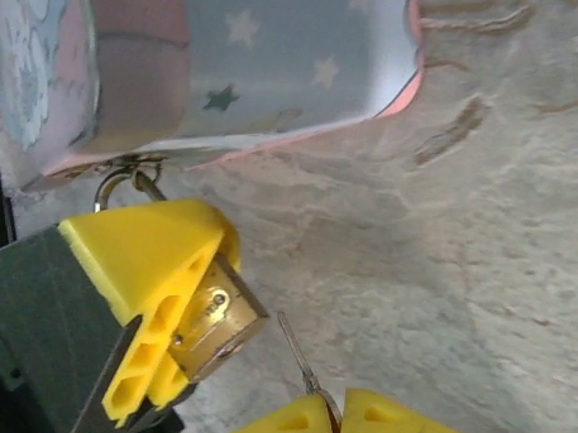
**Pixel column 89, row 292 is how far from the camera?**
5.1 inches.

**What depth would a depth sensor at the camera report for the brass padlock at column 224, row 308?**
5.6 inches.

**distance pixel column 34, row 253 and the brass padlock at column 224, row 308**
2.1 inches.

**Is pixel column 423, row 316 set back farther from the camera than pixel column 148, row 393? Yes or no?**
No.

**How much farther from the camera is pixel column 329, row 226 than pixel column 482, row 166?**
2.1 inches.

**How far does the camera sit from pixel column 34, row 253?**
5.4 inches.

